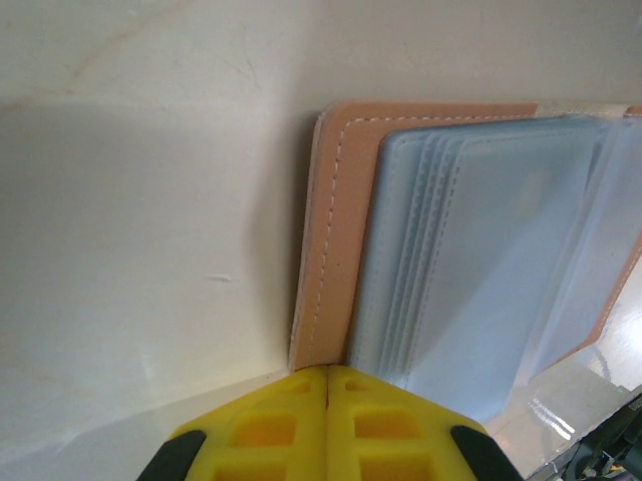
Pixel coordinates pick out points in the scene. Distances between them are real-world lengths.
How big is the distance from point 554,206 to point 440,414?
0.063 m

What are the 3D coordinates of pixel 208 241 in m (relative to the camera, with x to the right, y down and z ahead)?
(-0.018, 0.000, 0.064)

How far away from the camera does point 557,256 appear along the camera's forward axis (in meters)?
0.115

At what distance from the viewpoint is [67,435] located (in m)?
0.065

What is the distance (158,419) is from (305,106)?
0.063m

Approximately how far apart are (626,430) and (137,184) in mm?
470

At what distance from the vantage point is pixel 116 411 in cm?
6.8

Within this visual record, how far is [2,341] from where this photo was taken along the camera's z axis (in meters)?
0.054

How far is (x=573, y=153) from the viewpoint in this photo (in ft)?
0.303

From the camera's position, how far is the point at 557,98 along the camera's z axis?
9.8 centimetres

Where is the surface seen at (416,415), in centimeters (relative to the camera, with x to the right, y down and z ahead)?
(1.7, 3.0, 6.8)

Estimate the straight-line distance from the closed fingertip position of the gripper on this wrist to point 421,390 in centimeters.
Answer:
2.6

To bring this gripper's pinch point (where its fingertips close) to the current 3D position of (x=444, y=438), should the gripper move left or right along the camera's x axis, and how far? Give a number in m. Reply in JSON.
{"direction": "right", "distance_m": 0.017}

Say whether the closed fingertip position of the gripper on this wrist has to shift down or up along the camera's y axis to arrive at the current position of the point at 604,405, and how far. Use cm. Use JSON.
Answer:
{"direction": "down", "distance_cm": 9.1}

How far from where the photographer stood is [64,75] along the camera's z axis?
45mm

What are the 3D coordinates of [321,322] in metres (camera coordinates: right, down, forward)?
(0.000, 0.016, 0.078)

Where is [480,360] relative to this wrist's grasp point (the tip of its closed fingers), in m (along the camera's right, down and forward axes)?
(0.044, 0.000, 0.019)

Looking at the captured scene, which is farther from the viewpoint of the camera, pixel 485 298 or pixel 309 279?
pixel 485 298

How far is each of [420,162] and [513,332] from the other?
0.075m

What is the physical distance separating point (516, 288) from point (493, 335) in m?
0.015

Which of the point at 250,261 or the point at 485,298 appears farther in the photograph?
the point at 485,298

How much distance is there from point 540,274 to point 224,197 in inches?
3.68

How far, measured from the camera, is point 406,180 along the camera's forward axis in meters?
0.069

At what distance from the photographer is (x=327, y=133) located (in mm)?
62

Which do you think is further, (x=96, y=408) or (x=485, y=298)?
(x=485, y=298)
